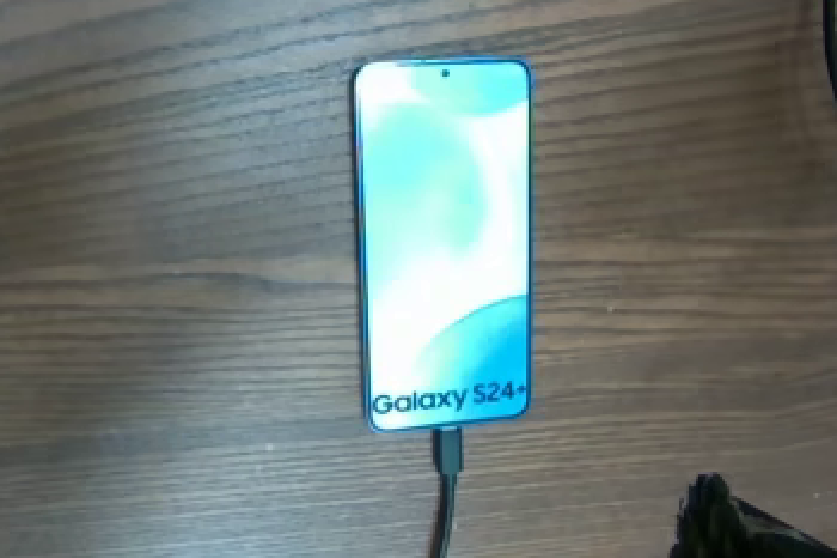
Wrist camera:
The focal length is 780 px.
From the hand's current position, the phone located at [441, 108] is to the right.
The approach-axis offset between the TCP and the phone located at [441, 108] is 24 centimeters.
